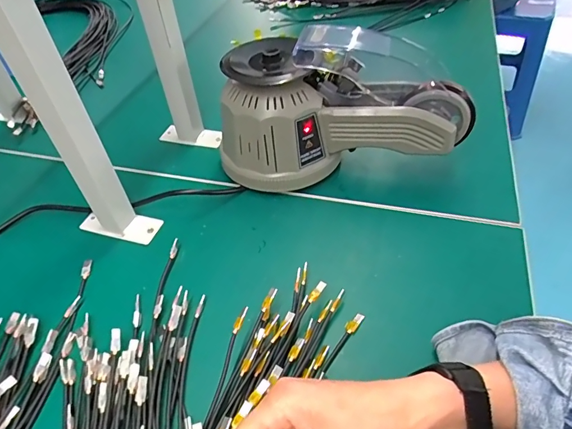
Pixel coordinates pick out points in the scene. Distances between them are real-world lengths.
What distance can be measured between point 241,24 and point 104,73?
0.378 meters

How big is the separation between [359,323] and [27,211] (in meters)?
0.432

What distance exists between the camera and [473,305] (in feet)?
1.390

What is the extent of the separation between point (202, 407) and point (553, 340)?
10.92 inches

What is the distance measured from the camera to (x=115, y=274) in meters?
0.453

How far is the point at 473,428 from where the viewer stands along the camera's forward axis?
0.250 m

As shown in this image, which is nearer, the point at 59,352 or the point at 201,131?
the point at 59,352

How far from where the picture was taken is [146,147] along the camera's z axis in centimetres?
61.7

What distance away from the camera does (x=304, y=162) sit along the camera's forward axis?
499 millimetres

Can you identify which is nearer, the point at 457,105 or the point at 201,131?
the point at 457,105

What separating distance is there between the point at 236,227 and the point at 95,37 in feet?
2.232

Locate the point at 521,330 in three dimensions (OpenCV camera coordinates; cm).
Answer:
(18.9, 9.3, 32.8)

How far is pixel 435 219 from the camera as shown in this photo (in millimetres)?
478

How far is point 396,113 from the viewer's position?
450 millimetres

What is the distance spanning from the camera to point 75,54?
86.8 cm

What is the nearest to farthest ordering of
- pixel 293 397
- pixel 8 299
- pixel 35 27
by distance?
1. pixel 293 397
2. pixel 35 27
3. pixel 8 299

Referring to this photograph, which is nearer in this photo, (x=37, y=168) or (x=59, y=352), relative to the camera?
(x=59, y=352)

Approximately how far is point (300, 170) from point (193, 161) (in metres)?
0.171

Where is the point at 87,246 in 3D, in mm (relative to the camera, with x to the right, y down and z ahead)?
(-234, 37, 483)

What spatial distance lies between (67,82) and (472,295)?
0.449 m

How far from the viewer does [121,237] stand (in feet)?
1.608

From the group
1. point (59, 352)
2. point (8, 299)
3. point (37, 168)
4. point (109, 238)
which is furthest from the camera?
point (37, 168)

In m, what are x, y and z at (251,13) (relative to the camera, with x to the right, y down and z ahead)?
(-0.085, -0.492, 1.003)
